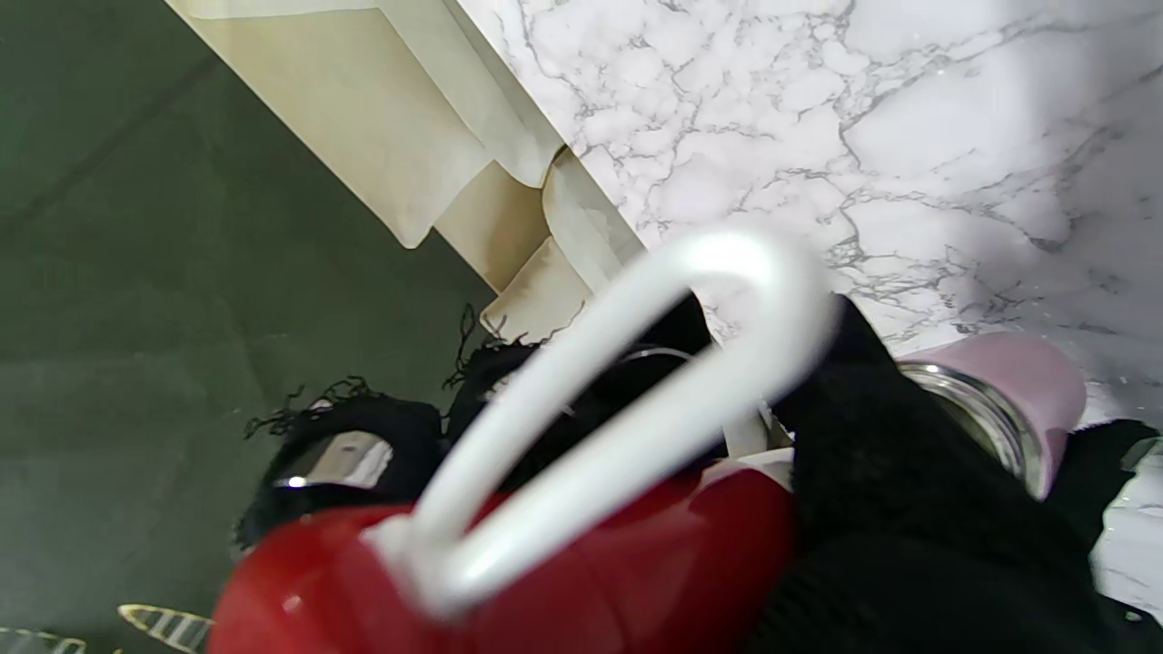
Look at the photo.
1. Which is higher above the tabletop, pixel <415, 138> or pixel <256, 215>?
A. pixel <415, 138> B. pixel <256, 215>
B
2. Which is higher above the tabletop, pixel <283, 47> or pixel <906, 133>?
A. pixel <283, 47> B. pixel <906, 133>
A
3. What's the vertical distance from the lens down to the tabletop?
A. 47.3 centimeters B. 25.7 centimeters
B
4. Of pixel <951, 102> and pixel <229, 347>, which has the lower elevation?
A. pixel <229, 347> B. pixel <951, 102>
B
